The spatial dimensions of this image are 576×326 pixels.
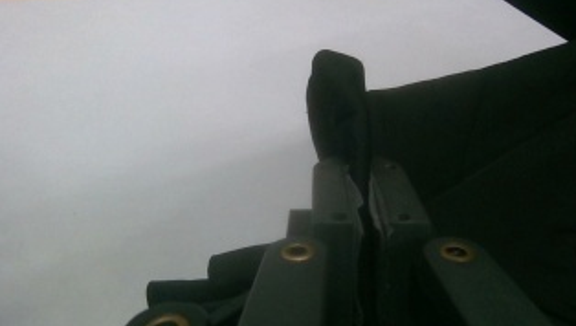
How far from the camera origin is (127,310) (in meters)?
0.171

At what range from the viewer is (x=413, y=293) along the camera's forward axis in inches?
3.02

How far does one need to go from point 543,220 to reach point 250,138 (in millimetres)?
175

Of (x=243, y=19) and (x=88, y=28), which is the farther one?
(x=243, y=19)

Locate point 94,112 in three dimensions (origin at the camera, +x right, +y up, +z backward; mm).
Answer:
(-113, 30, -241)

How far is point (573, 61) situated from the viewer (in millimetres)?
224

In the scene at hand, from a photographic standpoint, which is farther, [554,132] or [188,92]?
[188,92]

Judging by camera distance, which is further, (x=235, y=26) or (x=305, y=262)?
(x=235, y=26)

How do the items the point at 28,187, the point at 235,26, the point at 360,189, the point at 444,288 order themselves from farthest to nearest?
the point at 235,26, the point at 28,187, the point at 360,189, the point at 444,288

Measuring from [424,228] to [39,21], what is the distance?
30.9 centimetres

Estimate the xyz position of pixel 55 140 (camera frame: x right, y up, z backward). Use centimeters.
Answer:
(-12.5, 1.2, -22.3)

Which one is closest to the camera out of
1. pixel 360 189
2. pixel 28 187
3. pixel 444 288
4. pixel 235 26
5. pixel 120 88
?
pixel 444 288

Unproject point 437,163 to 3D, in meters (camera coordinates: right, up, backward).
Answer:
(0.078, 0.000, -0.202)

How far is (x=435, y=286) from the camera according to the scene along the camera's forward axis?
6.5 centimetres

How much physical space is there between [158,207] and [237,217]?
40mm

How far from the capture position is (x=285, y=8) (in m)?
0.375

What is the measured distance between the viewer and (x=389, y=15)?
0.416 metres

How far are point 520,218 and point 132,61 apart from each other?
261mm

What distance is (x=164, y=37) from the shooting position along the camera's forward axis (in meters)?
0.305

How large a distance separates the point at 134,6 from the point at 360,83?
26.5cm

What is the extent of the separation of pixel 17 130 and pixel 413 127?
209mm

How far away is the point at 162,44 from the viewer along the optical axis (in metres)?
0.298

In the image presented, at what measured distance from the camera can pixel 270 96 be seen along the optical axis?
0.285m
